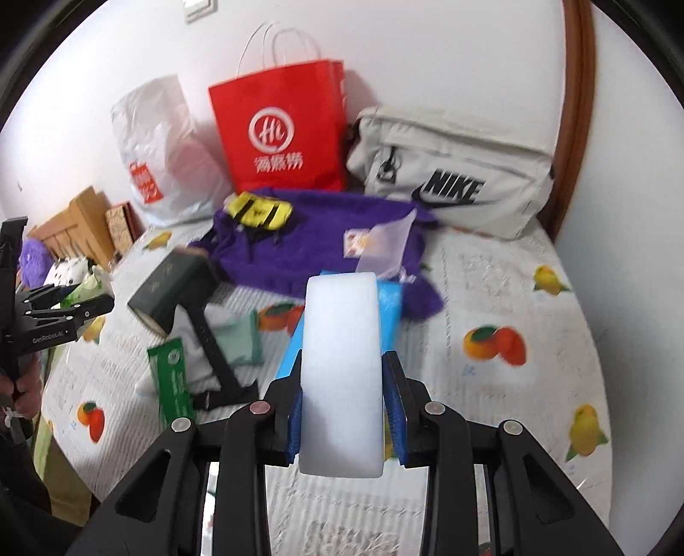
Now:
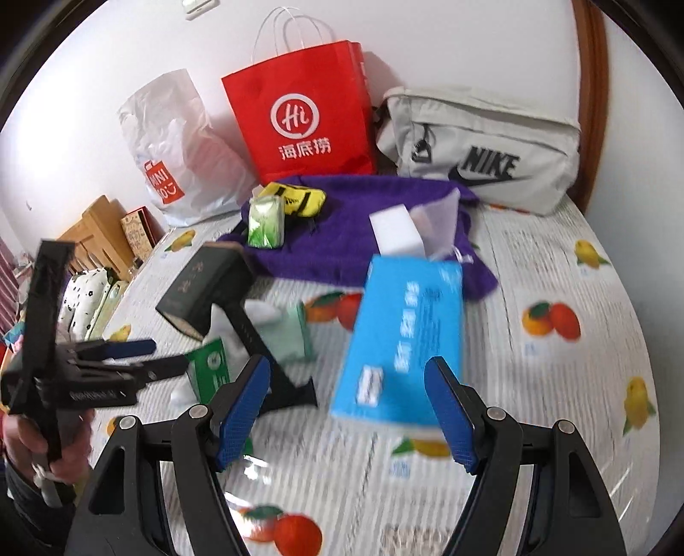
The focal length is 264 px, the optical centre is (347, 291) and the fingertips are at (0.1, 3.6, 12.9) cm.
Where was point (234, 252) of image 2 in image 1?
[200, 259]
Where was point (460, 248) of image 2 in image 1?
[407, 269]
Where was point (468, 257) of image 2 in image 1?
[411, 278]
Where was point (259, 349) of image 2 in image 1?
[213, 350]
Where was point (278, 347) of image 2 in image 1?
[230, 349]
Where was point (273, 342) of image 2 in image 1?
[226, 344]
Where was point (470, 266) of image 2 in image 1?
[413, 287]
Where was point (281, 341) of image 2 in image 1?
[233, 344]
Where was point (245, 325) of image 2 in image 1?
[203, 327]
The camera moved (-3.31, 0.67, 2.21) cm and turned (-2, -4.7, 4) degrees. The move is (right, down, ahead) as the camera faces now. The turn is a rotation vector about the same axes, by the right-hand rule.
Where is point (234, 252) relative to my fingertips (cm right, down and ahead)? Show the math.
Match in image 1: (200, 259)
Lens distortion: too large to triangulate
Estimated depth ≈ 30.0 cm
Right of the camera ≈ -13.8 cm
Down from the camera ≈ -4.7 cm
Offset = (right, down, depth) - fingertips = (-13.8, -4.7, 30.0) - (0.1, 3.6, 12.9) = (-13.9, -8.3, 17.1) cm
Would the fingertips close on that exact spot? no
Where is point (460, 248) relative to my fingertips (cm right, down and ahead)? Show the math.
Match in image 1: (407, 269)
Lens distortion: too large to triangulate
Estimated depth ≈ 27.0 cm
Right of the camera ≈ 12.5 cm
Down from the camera ≈ -4.7 cm
Offset = (right, down, depth) - fingertips = (12.5, -4.7, 27.0) - (0.1, 3.6, 12.9) = (12.4, -8.3, 14.1) cm
Would the fingertips close on that exact spot? no
